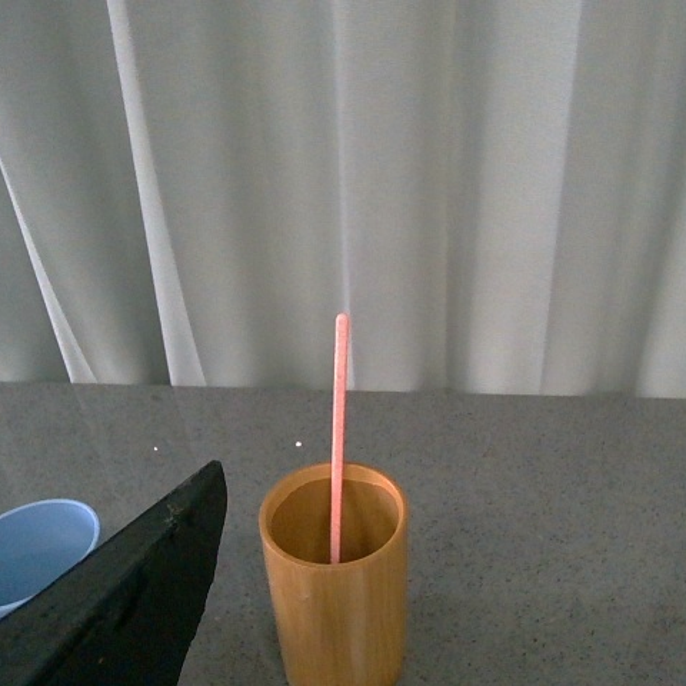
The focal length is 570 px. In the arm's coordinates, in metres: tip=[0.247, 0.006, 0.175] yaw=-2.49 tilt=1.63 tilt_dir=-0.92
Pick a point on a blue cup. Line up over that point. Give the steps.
Blue cup: at (17, 560)
Where the gripper would land: below the image
Offset right in the image ≈ -0.254 m
Offset up in the image ≈ 0.175 m
Image right, in the arm's axes = (cos(yaw), sin(yaw)) = (cos(-2.49), sin(-2.49)) = (-0.795, -0.606)
Image up, in the arm's axes = (-sin(yaw), cos(yaw)) = (0.606, -0.795)
Move = offset right * image right + offset up * image up = -0.254 * (-0.795, -0.606) + 0.175 * (0.606, -0.795) = (0.308, 0.015) m
New position = tip + move = (0.247, 0.006) + (0.308, 0.015) = (0.555, 0.021) m
Distance to move = sqrt(0.308^2 + 0.015^2) = 0.308 m
Lined up before the move (within 0.02 m)? 0.308 >= 0.02, so no
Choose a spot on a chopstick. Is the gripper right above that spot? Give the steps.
Chopstick: at (337, 429)
Where the gripper would land: below the image
Offset right in the image ≈ -0.050 m
Offset up in the image ≈ 0.199 m
Image right, in the arm's axes = (cos(yaw), sin(yaw)) = (cos(-2.49), sin(-2.49)) = (-0.795, -0.606)
Image up, in the arm's axes = (-sin(yaw), cos(yaw)) = (0.606, -0.795)
Move = offset right * image right + offset up * image up = -0.050 * (-0.795, -0.606) + 0.199 * (0.606, -0.795) = (0.160, -0.128) m
New position = tip + move = (0.247, 0.006) + (0.160, -0.128) = (0.407, -0.122) m
Distance to move = sqrt(0.160^2 + (-0.128)^2) = 0.205 m
Lined up (within 0.02 m)? 0.205 >= 0.02, so no
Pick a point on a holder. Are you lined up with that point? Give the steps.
Holder: at (332, 583)
Where the gripper would land: below the image
Offset right in the image ≈ -0.047 m
Offset up in the image ≈ 0.121 m
Image right, in the arm's axes = (cos(yaw), sin(yaw)) = (cos(-2.49), sin(-2.49)) = (-0.795, -0.606)
Image up, in the arm's axes = (-sin(yaw), cos(yaw)) = (0.606, -0.795)
Move = offset right * image right + offset up * image up = -0.047 * (-0.795, -0.606) + 0.121 * (0.606, -0.795) = (0.111, -0.068) m
New position = tip + move = (0.247, 0.006) + (0.111, -0.068) = (0.358, -0.062) m
Distance to move = sqrt(0.111^2 + (-0.068)^2) = 0.130 m
Lined up (within 0.02 m)? 0.130 >= 0.02, so no
